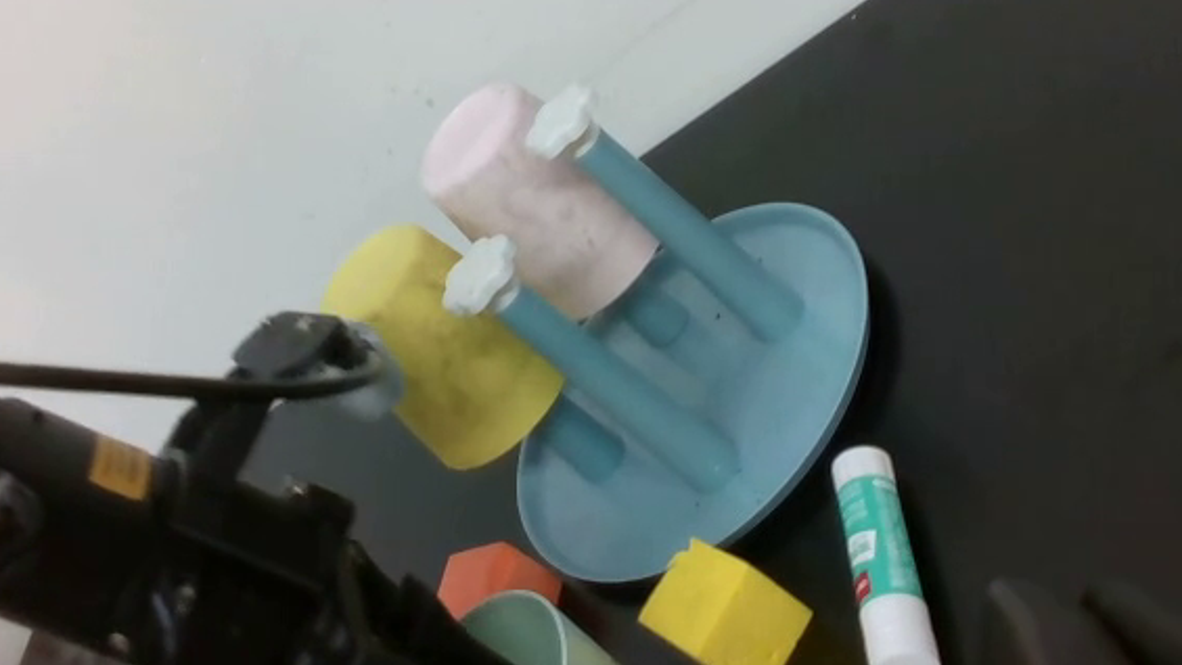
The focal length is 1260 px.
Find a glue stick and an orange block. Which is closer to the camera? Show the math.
Glue stick: at (894, 613), depth ≈ 32.4 cm
Orange block: at (486, 571), depth ≈ 43.2 cm
Comparison: 32.4 < 43.2
Answer: glue stick
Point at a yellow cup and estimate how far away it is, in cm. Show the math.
Location: (480, 387)
Edges: (355, 250), (518, 441)
Size in pixels = √((518 - 355)² + (441 - 250)²) = 251 px
Real size ≈ 8.6 cm
Distance from the camera = focal length · real size / size in pixels = 1260 · 8.6 / 251 = 43.2 cm
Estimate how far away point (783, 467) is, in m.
0.392
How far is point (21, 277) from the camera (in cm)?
63.8
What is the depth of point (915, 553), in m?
0.348
